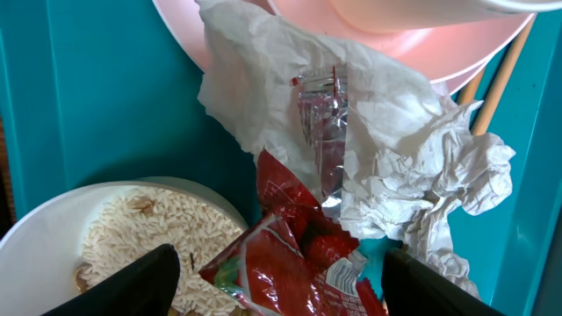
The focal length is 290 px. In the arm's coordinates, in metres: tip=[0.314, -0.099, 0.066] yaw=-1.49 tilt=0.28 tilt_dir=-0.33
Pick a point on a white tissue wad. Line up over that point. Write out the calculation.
White tissue wad: at (424, 169)
Going straight down, the gripper lands at: (278, 259)
Gap right in the image ~ 0.055 m
Gap up in the image ~ 0.028 m
Image right, in the arm's axes = (cos(yaw), sin(yaw)) = (cos(-1.49), sin(-1.49)) = (0.081, -0.997)
Image up, in the arm's axes = (-sin(yaw), cos(yaw)) = (0.997, 0.081)
Move = gap right * image right + gap up * image up = 0.055 * (0.081, -0.997) + 0.028 * (0.997, 0.081) = (0.032, -0.053) m
Target = tip + move = (0.314, -0.099) + (0.032, -0.053) = (0.346, -0.152) m
Length of the move = sqrt(0.032**2 + (-0.053)**2) = 0.062 m
Lined up before the move (within 0.02 m)? 0.062 >= 0.02, so no
